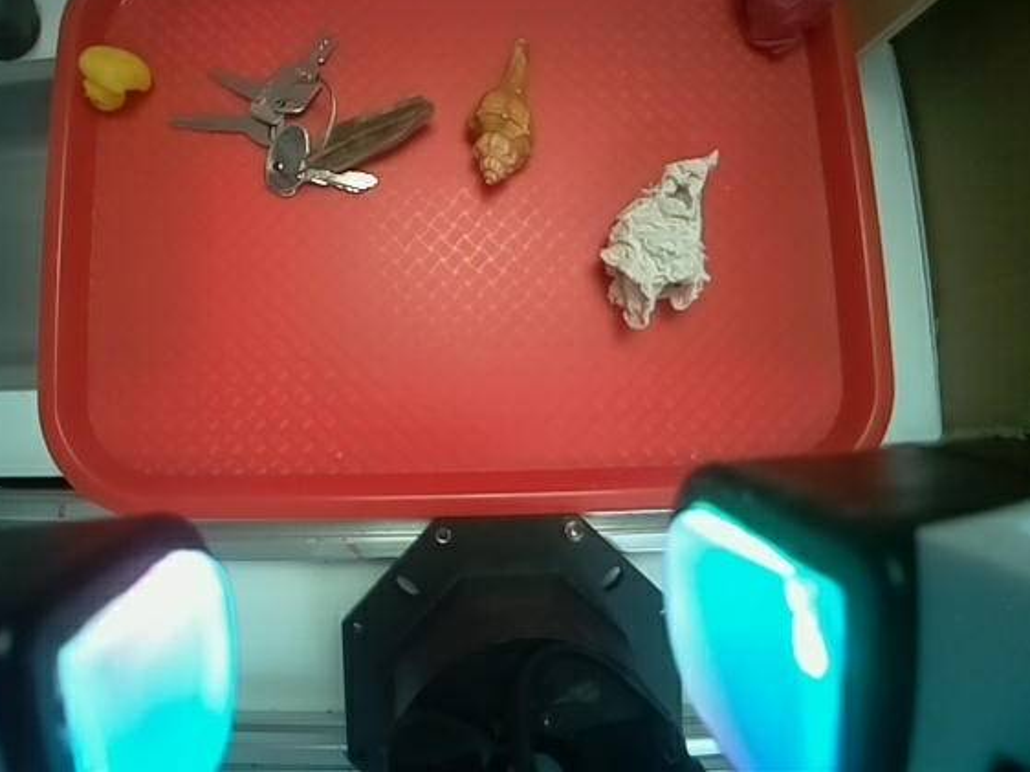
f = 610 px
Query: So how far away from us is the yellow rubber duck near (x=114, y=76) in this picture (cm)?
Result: I'd say 28.3 cm.
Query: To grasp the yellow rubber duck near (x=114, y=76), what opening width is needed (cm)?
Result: Around 3.3 cm across.
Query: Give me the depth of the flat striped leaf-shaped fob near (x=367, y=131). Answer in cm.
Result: Close to 29.6 cm.
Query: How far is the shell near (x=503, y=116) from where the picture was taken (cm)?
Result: Approximately 27.6 cm.
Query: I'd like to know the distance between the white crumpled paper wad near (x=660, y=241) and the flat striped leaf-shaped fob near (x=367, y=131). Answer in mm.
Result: 150 mm
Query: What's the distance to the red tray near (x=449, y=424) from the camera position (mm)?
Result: 291 mm from the camera.
